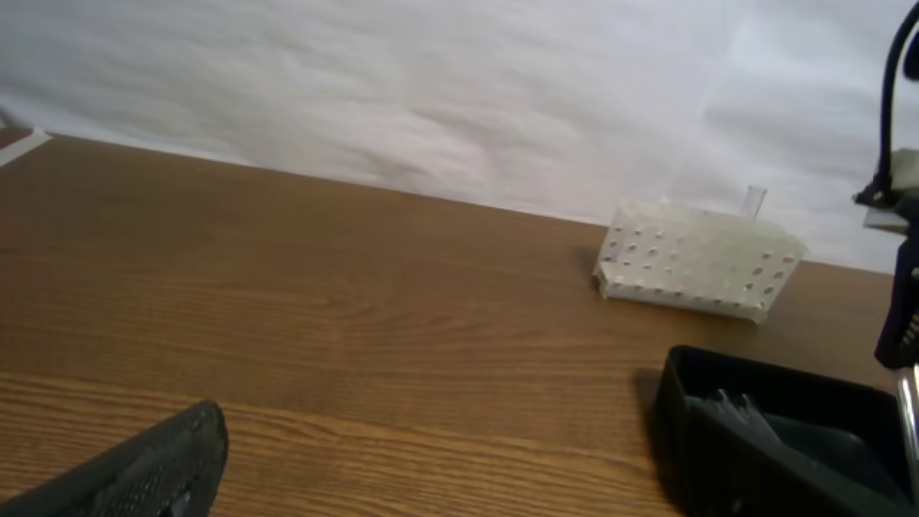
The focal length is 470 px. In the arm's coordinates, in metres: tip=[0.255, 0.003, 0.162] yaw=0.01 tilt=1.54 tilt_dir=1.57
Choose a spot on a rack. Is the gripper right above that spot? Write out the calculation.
Rack: pixel (701, 262)
Where the gripper would land: below the picture
Offset right in the picture ≈ 0.253 m
Offset up in the picture ≈ 0.351 m
Picture right, in the arm's axes = (cos(yaw), sin(yaw)) = (cos(0.01), sin(0.01)) = (1.000, 0.010)
Picture up, in the arm's axes = (-sin(yaw), cos(yaw)) = (-0.010, 1.000)
Move = offset right × picture right + offset up × picture up = 0.253 × (1.000, 0.010) + 0.351 × (-0.010, 1.000) = (0.249, 0.354) m
Goal = tip + move = (0.255, 0.003) + (0.249, 0.354) = (0.504, 0.357) m
Length of the move = √(0.249² + 0.354²) = 0.433 m
Lined up (within 0.02 m)? 0.433 ≥ 0.02, so no
